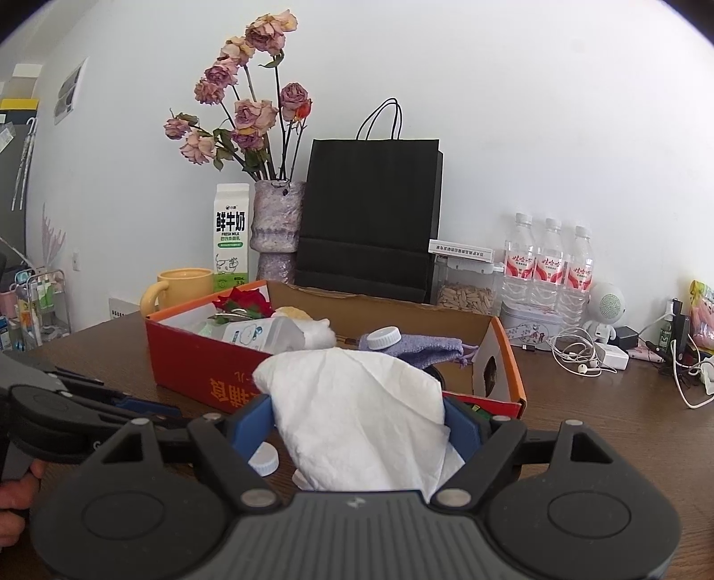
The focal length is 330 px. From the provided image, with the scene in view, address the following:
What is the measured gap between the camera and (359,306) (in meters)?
0.44

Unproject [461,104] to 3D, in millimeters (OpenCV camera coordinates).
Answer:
(213, -448, 551)

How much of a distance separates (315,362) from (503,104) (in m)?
0.67

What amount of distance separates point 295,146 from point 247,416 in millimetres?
713

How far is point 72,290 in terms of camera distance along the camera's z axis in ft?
3.98

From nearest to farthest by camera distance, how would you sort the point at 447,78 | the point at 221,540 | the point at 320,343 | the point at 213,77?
the point at 221,540 < the point at 320,343 < the point at 213,77 < the point at 447,78

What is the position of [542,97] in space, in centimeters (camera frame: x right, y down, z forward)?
(38.1, -46.4, 48.8)

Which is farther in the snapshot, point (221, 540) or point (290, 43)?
point (290, 43)

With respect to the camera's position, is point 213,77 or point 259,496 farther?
point 213,77

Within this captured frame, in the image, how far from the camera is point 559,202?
539mm

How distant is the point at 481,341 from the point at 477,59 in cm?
60.2

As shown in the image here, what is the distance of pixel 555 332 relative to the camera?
0.49 m

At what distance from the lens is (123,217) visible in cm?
94.7

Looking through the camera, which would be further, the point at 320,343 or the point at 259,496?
the point at 320,343

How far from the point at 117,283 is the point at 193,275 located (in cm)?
84.6

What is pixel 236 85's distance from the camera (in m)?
0.68

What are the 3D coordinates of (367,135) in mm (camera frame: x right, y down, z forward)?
(21, -395, 622)

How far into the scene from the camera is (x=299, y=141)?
67.4 centimetres

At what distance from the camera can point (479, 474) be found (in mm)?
64

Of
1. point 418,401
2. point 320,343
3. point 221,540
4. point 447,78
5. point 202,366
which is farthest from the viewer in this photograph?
point 447,78

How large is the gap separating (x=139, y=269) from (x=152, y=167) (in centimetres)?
35.7

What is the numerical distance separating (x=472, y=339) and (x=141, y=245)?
106.9cm

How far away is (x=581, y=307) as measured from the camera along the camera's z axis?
53.7cm
